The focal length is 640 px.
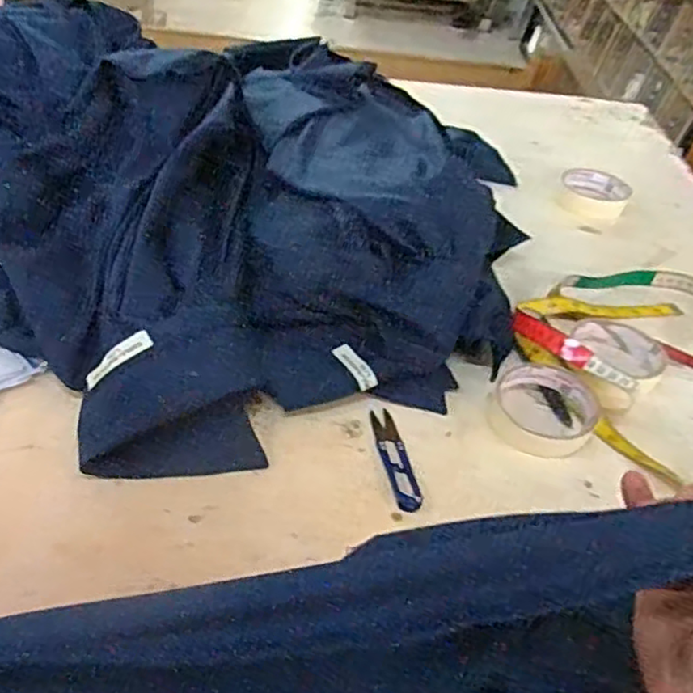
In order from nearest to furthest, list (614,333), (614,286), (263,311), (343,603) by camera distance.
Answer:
(343,603) < (263,311) < (614,333) < (614,286)

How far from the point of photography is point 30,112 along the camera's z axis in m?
0.703

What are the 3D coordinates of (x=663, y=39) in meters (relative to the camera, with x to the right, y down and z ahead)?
(0.911, -0.905, 2.376)

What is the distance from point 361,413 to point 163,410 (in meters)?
0.174

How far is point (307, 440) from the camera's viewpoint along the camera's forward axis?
529mm

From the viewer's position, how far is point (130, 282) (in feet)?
1.738

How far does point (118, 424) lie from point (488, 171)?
665mm

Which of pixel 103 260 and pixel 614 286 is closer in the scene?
pixel 103 260

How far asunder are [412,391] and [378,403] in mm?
33

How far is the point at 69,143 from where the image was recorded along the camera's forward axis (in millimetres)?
617

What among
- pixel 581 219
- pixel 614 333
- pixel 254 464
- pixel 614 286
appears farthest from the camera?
pixel 581 219

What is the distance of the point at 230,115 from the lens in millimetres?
706

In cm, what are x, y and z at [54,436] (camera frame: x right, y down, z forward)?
(-23.6, 7.1, 47.6)

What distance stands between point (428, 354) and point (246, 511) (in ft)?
0.740

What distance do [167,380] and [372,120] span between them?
0.440 m

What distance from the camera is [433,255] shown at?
0.615 meters

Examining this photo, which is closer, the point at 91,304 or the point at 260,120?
the point at 91,304

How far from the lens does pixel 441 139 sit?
80.1cm

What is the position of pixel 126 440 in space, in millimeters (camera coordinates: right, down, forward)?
(-169, 72, 463)

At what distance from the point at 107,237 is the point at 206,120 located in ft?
0.628

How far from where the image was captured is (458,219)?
0.666 metres

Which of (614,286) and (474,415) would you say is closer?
(474,415)

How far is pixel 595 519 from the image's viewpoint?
1.052 ft
